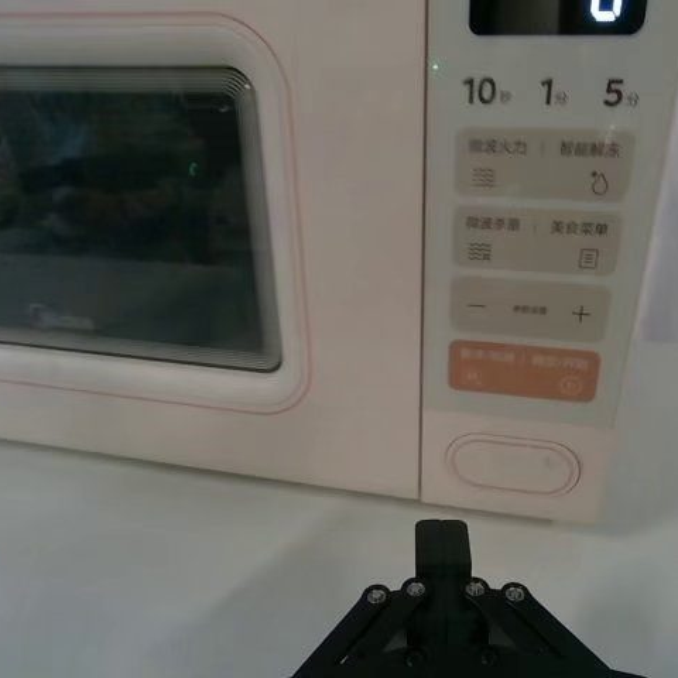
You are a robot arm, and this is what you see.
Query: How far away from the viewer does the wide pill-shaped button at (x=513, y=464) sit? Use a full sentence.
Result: The z-distance from the camera to the wide pill-shaped button at (x=513, y=464) is 24.1 centimetres.
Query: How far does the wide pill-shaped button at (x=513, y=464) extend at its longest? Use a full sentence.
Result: Based on the photo, the length of the wide pill-shaped button at (x=513, y=464) is estimated at 5.7 centimetres.
